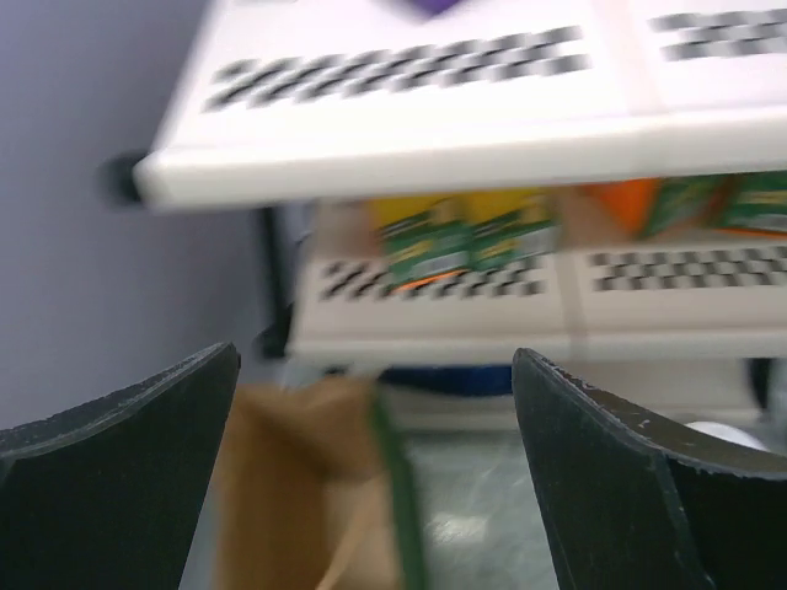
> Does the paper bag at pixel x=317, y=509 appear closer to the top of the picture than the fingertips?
no
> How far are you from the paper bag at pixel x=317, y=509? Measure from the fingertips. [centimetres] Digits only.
39.8
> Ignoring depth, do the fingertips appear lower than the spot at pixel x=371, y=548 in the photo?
no
